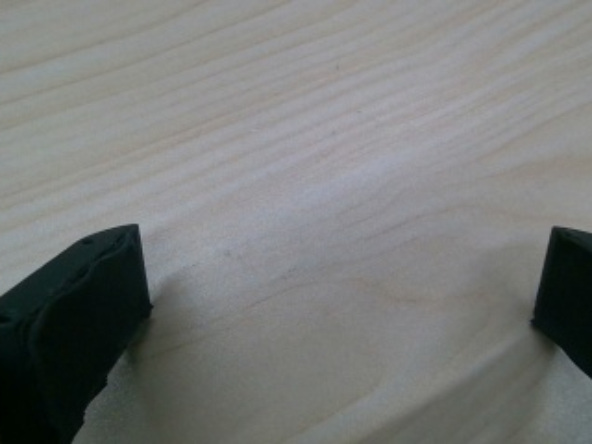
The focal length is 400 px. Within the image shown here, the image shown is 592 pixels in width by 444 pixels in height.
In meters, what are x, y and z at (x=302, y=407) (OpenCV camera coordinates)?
(0.001, 0.041, 0.088)

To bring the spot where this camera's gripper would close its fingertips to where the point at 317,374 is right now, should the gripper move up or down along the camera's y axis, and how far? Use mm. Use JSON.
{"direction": "down", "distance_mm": 27}

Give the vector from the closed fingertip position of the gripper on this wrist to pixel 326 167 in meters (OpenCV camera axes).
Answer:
(-0.003, -0.023, 0.002)

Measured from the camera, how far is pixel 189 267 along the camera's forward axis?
0.104m

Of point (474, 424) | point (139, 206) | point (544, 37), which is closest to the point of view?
point (474, 424)

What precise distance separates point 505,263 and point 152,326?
0.089 meters

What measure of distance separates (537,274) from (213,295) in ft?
0.267

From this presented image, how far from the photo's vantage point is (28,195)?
0.376 feet

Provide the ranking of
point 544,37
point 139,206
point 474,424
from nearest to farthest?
point 474,424, point 139,206, point 544,37

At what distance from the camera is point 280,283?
0.331 feet

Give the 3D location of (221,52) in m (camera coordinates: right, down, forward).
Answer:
(-0.025, -0.057, 0.137)

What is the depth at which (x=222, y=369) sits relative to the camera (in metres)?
0.093

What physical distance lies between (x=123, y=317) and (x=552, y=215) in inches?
4.26

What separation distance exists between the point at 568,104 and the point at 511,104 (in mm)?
18

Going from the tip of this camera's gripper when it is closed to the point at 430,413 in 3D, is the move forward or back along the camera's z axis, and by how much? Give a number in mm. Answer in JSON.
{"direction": "back", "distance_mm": 27}

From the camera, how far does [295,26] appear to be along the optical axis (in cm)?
14.1

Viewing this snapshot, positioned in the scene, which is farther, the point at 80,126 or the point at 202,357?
the point at 80,126

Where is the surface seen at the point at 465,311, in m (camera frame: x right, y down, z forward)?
(0.041, 0.022, 0.096)

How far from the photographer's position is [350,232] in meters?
0.106

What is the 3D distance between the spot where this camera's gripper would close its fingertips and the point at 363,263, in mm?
12

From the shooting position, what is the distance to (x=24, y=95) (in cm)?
13.1

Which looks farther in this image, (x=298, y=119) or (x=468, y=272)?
(x=298, y=119)

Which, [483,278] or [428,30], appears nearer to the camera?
[483,278]

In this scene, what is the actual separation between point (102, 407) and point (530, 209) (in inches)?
4.60

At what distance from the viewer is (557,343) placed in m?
0.087

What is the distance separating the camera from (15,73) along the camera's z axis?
0.444 feet

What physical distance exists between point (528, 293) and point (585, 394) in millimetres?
24
